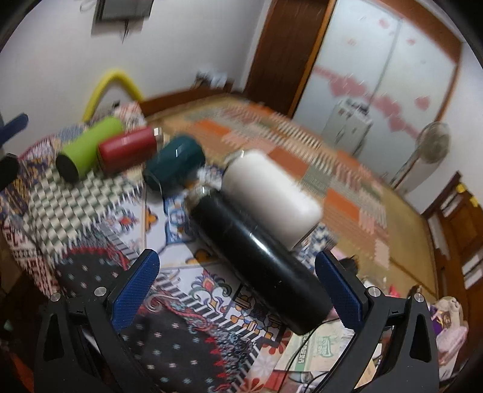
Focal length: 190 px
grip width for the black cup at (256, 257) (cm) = 5.4
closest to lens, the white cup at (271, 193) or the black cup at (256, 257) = black cup
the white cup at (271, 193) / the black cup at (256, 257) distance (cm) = 7.9
